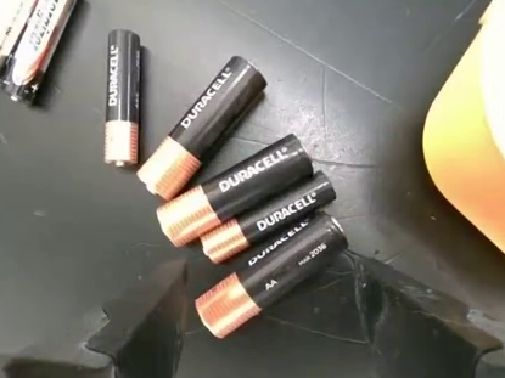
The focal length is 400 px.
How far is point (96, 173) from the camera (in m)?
0.145
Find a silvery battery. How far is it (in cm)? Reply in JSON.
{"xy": [11, 17], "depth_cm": 13.5}
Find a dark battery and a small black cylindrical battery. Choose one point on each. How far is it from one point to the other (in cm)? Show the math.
Dark battery: pixel (237, 85), depth ≈ 12.4 cm
Small black cylindrical battery: pixel (122, 111), depth ≈ 13.0 cm
Offset in the image plane ≈ 3.9 cm
Depth offset = 13.0 − 12.4 = 0.6 cm
Straight-line distance = √(offset in the image plane² + depth offset²) = √(3.9² + 0.6²) = 3.9 cm
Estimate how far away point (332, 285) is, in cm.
13.3
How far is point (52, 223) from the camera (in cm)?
14.6
